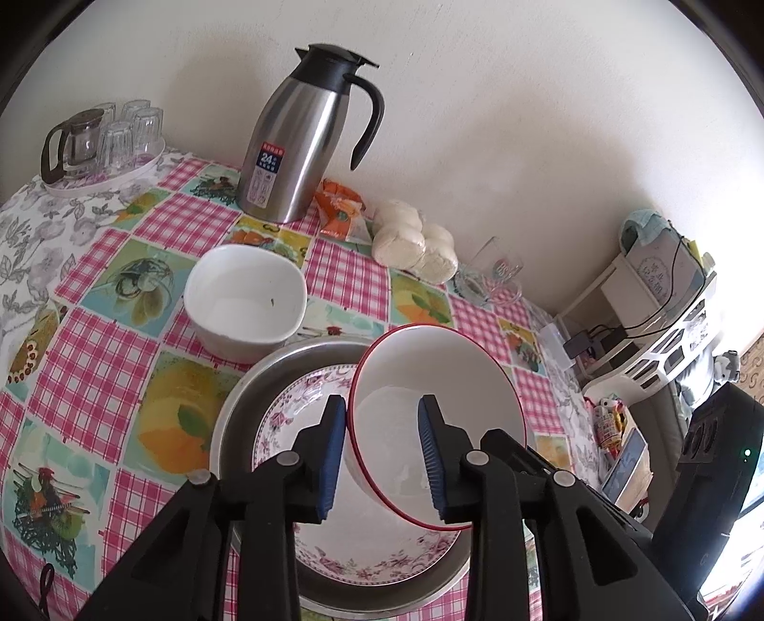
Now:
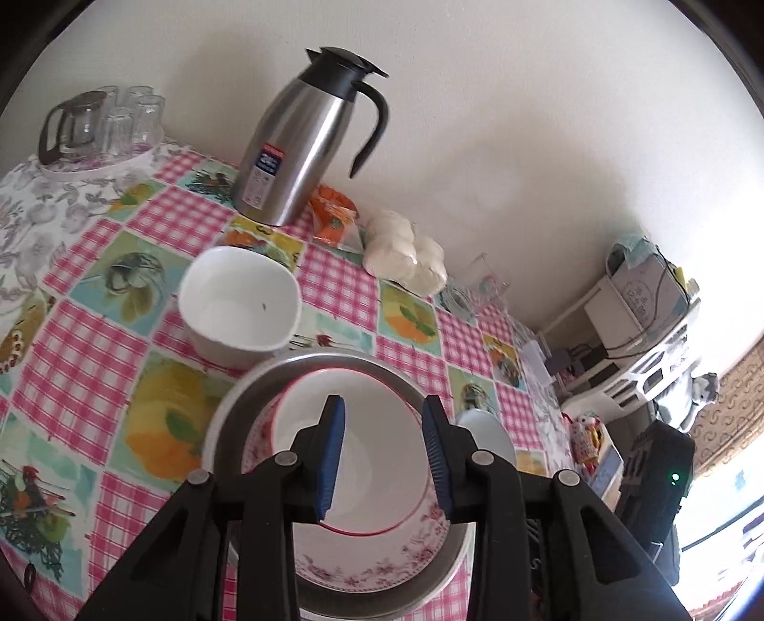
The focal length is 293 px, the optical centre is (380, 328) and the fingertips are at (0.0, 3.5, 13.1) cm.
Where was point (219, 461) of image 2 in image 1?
[227, 456]
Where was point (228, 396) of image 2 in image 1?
[235, 388]
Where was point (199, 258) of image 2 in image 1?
[203, 257]
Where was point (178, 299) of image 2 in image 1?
[184, 299]
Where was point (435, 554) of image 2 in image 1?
[451, 545]
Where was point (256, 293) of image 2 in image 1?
[263, 288]
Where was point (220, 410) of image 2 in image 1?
[227, 402]
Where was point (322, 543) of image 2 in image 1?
[336, 533]
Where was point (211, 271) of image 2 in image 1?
[215, 269]
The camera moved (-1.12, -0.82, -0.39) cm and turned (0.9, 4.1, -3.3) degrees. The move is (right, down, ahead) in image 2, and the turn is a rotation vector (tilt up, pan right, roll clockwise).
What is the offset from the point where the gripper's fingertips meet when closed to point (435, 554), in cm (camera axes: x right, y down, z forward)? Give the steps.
Match in image 1: (451, 545)
Lens distortion: large, but it has little effect on this depth
Without the rotation = (451, 545) rotated by (-0.9, -4.1, 3.3) degrees = (417, 552)
Shift in x = 417 - 435 = -18 px
Pixels from centre = 417 - 380 = 37 px
Depth = (focal length × move right - pixels from centre × move ahead) / shift = (293 × (-1.12) - 37 × (-0.39)) / (-18) = (-328.16 - (-14.43)) / (-18) = -313.73 / (-18) = 17.4 cm
Right of the camera ≈ 4.2 cm
Down from the camera ≈ 17.5 cm
Offset = (right, down, depth) - fingertips = (4.2, 17.5, 17.4) - (0.0, 3.5, 13.1) = (4.2, 14.0, 4.3) cm
Would the fingertips close on that exact spot? no
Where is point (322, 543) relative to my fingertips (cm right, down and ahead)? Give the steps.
Match in image 1: (336, 533)
Lens distortion: large, but it has little effect on this depth
Without the rotation = (336, 533) rotated by (-0.9, -4.1, 3.3) degrees = (301, 540)
Shift in x = 301 - 322 = -21 px
Pixels from centre = 301 - 380 = -79 px
Depth = (focal length × move right - pixels from centre × move ahead) / shift = (293 × (-1.12) - (-79) × (-0.39)) / (-21) = (-328.16 - 30.81) / (-21) = -358.97 / (-21) = 17.1 cm
Right of the camera ≈ -4.4 cm
Down from the camera ≈ 16.0 cm
Offset = (right, down, depth) - fingertips = (-4.4, 16.0, 17.1) - (0.0, 3.5, 13.1) = (-4.4, 12.5, 4.0) cm
Would the fingertips close on that exact spot? no
